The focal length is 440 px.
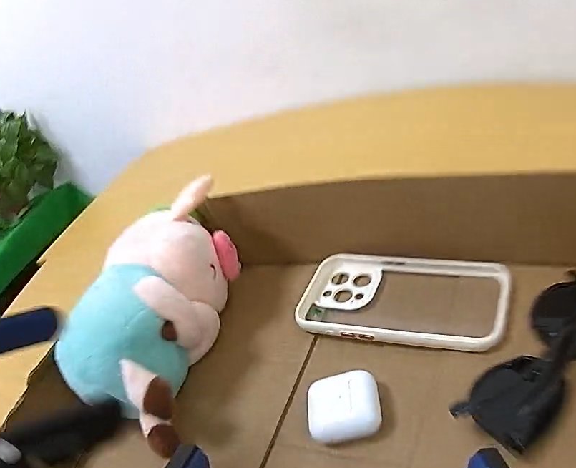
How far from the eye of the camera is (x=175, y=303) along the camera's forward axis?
28.8 centimetres

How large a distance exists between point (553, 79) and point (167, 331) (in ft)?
2.230

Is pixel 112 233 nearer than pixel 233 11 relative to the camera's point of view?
Yes

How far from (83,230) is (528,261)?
2.384ft

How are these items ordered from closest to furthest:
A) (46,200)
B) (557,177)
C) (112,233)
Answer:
(557,177) < (112,233) < (46,200)

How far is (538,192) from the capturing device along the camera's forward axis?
0.840ft

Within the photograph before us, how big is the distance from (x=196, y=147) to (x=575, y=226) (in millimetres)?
741

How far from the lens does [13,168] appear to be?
1024mm

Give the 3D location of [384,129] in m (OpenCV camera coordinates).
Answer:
(0.132, -0.151, 0.604)

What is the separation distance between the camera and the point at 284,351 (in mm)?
311

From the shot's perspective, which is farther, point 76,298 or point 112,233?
point 112,233

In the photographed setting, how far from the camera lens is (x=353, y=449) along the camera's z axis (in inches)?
8.98

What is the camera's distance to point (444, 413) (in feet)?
0.735

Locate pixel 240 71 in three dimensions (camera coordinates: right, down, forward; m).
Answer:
(-0.096, -0.321, 0.822)

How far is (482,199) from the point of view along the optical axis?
0.278 meters

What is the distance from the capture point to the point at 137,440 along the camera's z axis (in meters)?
0.291

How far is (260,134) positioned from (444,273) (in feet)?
1.770

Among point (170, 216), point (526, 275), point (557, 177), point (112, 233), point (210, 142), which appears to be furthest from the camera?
point (210, 142)

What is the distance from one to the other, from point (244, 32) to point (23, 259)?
2.718ft

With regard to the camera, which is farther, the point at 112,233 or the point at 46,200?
the point at 46,200

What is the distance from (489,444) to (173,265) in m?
0.234

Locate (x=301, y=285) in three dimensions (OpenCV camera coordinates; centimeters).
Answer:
(1.1, 4.3, 36.5)

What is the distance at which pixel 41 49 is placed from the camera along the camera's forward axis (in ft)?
3.060
